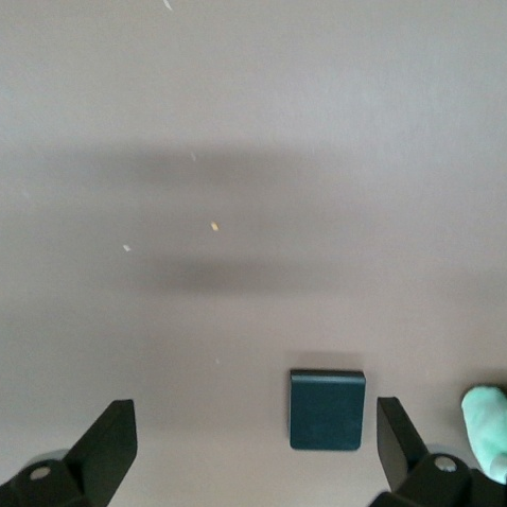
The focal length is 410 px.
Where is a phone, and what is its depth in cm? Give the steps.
Pixel: (326, 407)
Edge pixels: (288, 409), (362, 411)
Apparent size = sqrt((362 - 288)^2 + (411 - 409)^2) = 74 px
Real size ≈ 7.1 cm
Distance = focal length * real size / apparent size = 410 * 7.1 / 74 = 39.3 cm
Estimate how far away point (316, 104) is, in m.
0.327
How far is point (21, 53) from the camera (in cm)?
32.4
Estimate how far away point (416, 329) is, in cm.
37.8
